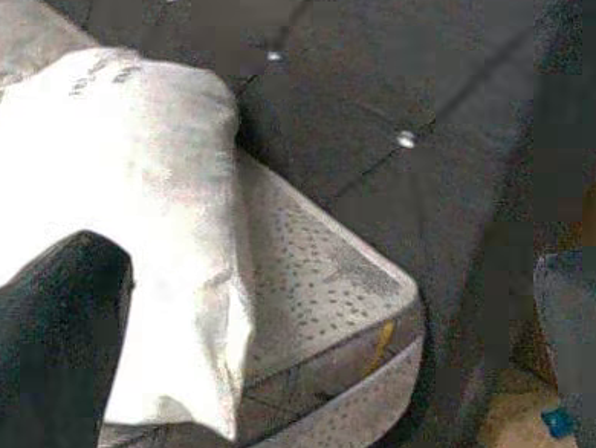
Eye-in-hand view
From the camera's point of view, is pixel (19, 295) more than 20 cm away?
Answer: no
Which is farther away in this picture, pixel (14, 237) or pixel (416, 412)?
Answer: pixel (416, 412)
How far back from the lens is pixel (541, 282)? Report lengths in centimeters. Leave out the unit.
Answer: 10.3
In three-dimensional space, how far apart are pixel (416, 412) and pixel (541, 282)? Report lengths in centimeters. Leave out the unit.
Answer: 74.5
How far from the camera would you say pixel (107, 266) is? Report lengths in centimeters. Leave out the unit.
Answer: 9.2
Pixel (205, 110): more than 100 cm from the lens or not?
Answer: no
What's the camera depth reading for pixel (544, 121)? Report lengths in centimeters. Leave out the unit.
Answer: 60.1
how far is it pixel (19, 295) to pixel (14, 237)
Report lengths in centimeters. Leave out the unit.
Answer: 46.8
